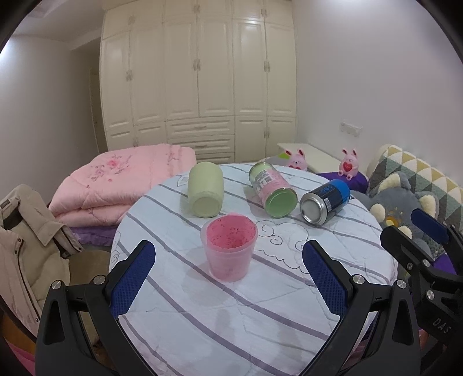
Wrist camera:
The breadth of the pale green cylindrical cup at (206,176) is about 6.9 centimeters.
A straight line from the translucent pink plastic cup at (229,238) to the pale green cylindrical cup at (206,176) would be 14.7 centimeters long.
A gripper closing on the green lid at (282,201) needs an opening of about 6.2 centimeters.
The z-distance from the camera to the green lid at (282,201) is 31.3 centimeters.
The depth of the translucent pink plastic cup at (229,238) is 24.2 centimeters.
